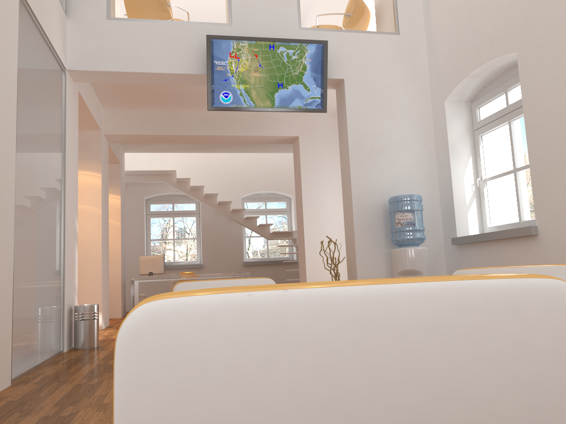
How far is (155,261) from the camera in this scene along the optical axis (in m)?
9.59

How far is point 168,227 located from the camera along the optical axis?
13.6 m

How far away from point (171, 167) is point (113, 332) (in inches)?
228

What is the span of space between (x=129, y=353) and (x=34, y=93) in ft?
13.3

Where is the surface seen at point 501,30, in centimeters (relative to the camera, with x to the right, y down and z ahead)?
(212, -176, 475)

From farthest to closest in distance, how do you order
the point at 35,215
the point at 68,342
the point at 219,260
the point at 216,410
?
the point at 219,260
the point at 68,342
the point at 35,215
the point at 216,410

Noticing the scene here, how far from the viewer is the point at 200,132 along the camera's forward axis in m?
8.00

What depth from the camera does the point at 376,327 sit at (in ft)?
2.94

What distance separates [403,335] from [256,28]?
5483mm

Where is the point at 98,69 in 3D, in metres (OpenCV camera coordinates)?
(-2.02, -1.57, 5.38)

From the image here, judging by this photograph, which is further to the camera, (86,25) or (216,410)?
(86,25)

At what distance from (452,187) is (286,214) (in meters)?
7.07

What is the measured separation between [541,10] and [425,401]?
4.39 meters

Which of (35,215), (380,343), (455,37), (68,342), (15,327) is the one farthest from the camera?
(455,37)

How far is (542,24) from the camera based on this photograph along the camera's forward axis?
4210 millimetres

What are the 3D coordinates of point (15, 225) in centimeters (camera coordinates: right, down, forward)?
(-200, 10, 365)

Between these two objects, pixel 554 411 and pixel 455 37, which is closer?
pixel 554 411

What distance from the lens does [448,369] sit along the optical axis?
905 millimetres

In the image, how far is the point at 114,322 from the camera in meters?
8.29

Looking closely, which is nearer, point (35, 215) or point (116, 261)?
point (35, 215)

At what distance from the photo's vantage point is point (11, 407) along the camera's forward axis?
2.81 metres

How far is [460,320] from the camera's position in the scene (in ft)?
3.02

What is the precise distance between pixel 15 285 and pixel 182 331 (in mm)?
3327
